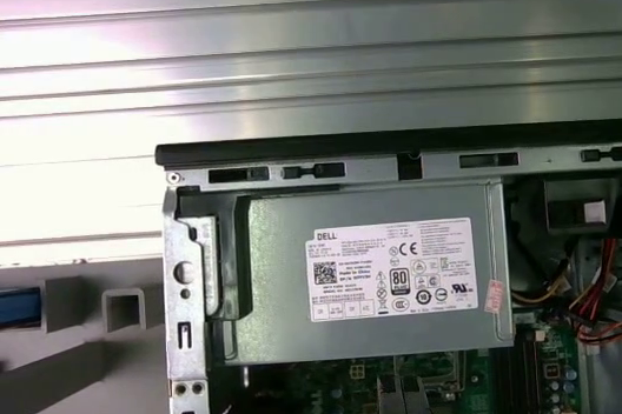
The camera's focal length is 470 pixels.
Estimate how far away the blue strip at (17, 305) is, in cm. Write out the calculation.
Real size ≈ 2.3 cm
Endpoints: (16, 291), (19, 325)
Apparent size = √((19 − 16)² + (325 − 291)²) = 34 px
Distance from the camera = focal length × real size ÷ apparent size = 470 × 2.3 ÷ 34 = 31.8 cm
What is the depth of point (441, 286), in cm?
21.7
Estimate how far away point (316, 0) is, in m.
0.38
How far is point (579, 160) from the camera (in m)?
0.21
